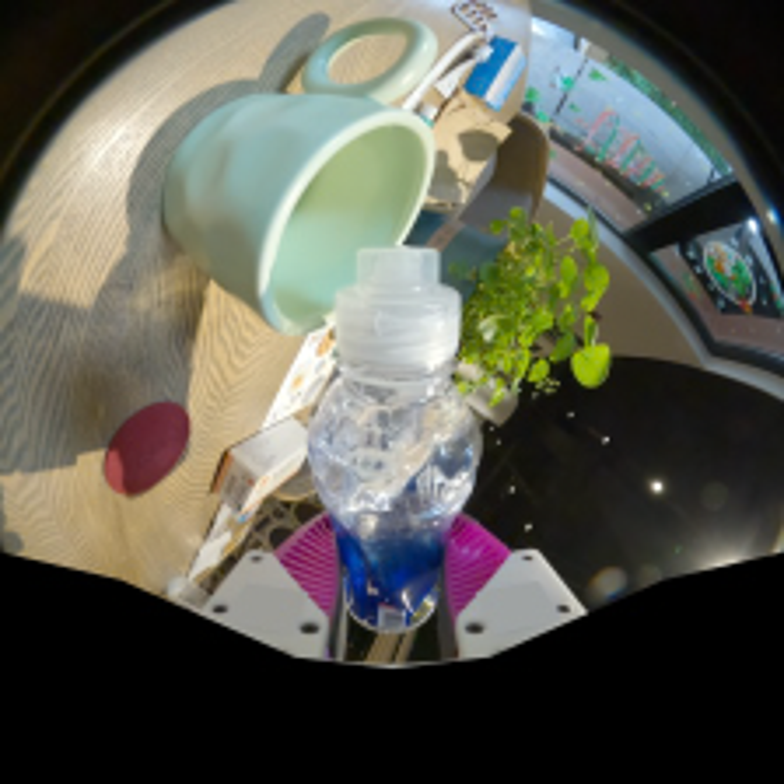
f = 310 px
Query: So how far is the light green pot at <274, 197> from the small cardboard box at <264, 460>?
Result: 0.321 metres
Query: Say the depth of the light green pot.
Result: 0.063 metres
